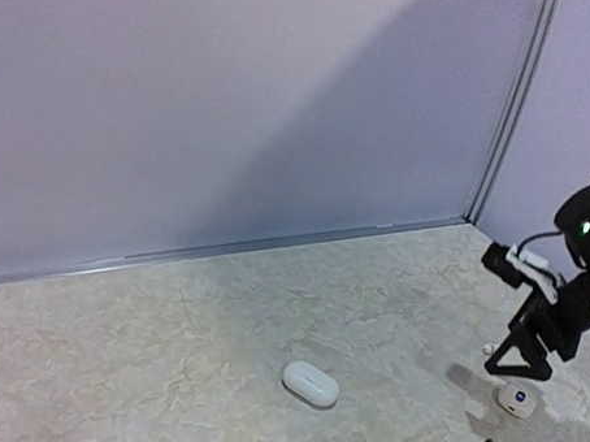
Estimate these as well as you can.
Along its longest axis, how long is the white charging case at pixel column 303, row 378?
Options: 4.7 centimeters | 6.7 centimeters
6.7 centimeters
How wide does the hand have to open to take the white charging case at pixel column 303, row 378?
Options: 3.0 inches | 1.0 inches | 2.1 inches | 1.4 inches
1.4 inches
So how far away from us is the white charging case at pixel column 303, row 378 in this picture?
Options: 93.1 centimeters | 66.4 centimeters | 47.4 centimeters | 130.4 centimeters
47.4 centimeters
